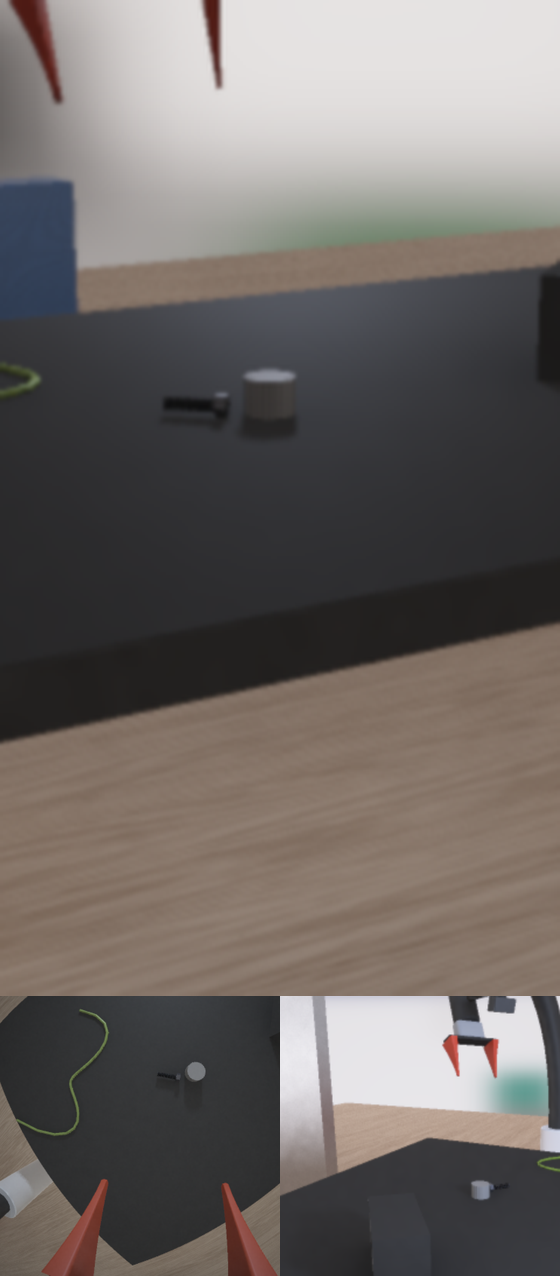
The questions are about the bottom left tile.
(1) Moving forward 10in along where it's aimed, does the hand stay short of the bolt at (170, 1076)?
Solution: no
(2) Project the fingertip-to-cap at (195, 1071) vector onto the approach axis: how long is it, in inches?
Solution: 7.5
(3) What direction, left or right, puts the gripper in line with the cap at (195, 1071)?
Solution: right
